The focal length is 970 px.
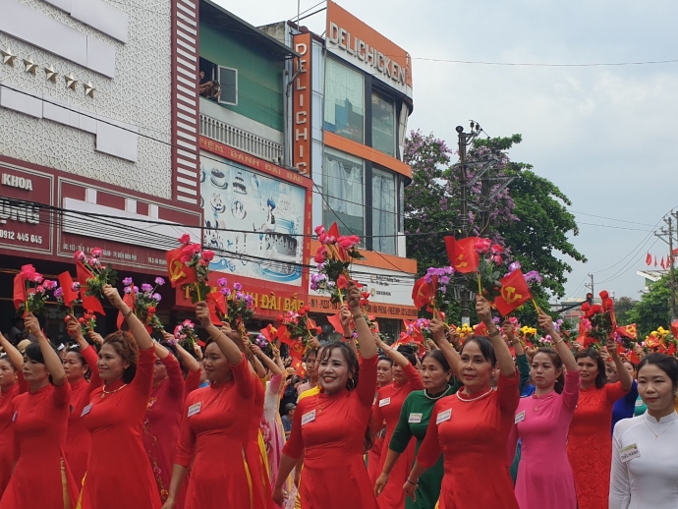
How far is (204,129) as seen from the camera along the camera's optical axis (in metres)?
23.6

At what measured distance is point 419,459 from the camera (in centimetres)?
542

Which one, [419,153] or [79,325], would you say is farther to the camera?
[419,153]

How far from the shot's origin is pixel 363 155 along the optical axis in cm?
3024

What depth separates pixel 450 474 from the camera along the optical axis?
4.97 m

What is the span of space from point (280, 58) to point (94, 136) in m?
9.51

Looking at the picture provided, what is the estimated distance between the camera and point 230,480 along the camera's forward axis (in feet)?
17.2

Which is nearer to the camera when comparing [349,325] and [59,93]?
[349,325]

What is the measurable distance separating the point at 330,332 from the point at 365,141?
29.8 ft

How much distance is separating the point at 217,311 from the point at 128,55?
15182mm

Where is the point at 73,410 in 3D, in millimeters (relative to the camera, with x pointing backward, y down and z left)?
(-6421, 1043, 1779)

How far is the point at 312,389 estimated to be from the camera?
5998mm

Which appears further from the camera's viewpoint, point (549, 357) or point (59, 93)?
point (59, 93)

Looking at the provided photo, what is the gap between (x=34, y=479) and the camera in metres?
5.63

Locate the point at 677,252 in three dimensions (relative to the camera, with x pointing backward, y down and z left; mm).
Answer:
(-61292, -148, -21346)

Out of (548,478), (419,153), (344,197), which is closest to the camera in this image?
(548,478)

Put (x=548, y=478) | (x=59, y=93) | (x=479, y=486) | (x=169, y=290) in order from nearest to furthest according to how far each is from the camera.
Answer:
(x=479, y=486)
(x=548, y=478)
(x=59, y=93)
(x=169, y=290)

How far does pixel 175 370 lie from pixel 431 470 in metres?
1.81

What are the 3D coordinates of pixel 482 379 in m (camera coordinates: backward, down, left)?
(-5.05, 0.65, -0.75)

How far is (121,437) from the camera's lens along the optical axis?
18.2 feet

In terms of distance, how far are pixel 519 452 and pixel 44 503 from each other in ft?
10.9

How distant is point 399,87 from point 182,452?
28.3m

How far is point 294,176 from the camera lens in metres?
26.1
